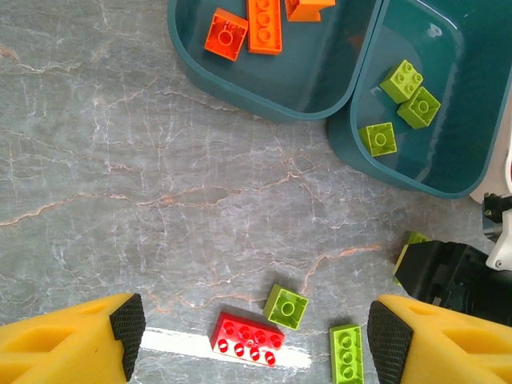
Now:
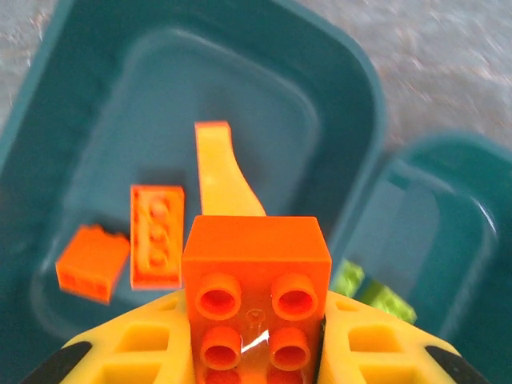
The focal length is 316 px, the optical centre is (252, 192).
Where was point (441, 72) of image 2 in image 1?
out of view
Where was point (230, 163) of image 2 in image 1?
out of view
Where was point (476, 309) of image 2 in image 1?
[459, 91]
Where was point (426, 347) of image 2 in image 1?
on the gripper
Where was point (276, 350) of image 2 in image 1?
moved
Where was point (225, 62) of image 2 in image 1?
out of view
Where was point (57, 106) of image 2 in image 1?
out of view
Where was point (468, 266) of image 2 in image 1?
[449, 67]
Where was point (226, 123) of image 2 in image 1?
out of view
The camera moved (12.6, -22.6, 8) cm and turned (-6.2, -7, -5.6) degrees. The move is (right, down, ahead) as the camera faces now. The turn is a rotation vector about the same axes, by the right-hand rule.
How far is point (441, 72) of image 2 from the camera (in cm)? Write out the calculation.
Same point in image 1: out of view, so can't triangulate
Estimated depth: about 23.4 cm
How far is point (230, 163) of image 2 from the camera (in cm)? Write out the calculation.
Same point in image 1: out of view, so can't triangulate
Estimated depth: about 18.3 cm
